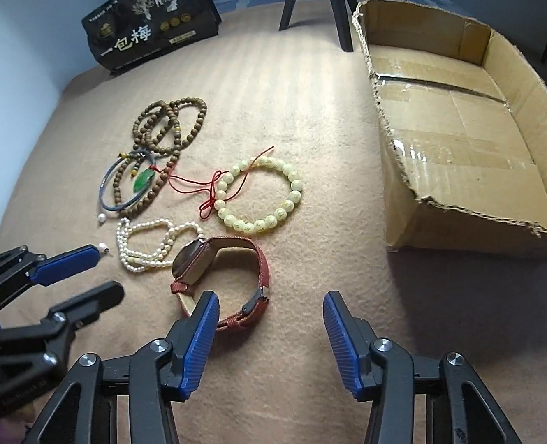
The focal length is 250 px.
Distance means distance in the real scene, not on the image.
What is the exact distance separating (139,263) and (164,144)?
0.397 feet

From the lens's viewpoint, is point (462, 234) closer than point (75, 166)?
Yes

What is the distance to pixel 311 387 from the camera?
0.382ft

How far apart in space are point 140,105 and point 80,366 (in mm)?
316

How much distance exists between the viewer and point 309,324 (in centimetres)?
13.2

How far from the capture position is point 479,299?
0.112m

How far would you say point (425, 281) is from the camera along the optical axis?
12.6 cm

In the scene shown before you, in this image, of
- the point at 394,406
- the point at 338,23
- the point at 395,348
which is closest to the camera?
the point at 394,406

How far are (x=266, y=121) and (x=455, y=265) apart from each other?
0.179 metres

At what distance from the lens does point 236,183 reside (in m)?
0.181

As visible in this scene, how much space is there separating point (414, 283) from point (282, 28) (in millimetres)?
363

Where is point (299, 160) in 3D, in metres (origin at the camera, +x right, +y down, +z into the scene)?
(0.018, -0.044, 0.177)

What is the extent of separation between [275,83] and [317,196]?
0.139 m

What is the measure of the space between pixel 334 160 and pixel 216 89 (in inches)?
6.38

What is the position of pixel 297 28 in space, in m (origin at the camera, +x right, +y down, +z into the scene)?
(0.034, -0.273, 0.280)

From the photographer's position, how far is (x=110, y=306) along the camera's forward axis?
0.423ft

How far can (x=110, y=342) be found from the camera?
5.91 inches

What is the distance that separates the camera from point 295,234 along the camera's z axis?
155mm

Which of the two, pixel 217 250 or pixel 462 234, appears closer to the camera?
pixel 462 234

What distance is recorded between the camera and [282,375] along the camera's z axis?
123mm

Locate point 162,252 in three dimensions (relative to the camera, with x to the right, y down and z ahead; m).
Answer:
(-0.080, 0.021, 0.170)

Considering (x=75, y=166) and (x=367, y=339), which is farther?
(x=75, y=166)

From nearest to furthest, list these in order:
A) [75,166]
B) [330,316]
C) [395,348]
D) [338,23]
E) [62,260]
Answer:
[395,348] < [330,316] < [62,260] < [338,23] < [75,166]
